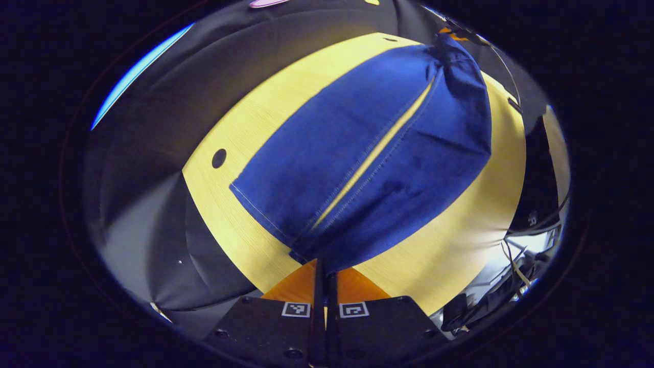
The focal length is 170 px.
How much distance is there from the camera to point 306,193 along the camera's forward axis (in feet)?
0.894

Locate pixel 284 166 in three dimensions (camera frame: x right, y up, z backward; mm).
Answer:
(-77, 45, -294)

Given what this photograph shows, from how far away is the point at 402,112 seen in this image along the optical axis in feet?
0.885

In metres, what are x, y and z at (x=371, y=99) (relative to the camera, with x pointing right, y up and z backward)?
(0.097, 0.213, -0.294)

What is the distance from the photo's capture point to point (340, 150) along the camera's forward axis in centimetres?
28.1

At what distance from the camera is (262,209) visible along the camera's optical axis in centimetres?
28.2

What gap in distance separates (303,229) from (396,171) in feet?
0.603

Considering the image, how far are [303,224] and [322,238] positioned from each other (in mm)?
40

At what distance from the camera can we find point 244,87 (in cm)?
33.7

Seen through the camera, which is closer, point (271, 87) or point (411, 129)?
point (411, 129)

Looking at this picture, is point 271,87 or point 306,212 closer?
point 306,212

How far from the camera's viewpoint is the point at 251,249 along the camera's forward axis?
27.1cm

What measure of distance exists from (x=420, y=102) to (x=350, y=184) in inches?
10.37

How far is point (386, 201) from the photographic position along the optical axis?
23.6 centimetres

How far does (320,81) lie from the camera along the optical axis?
0.347 meters

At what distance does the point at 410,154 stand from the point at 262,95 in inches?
16.45

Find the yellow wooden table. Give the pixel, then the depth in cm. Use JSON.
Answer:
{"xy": [244, 117], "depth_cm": 36.3}
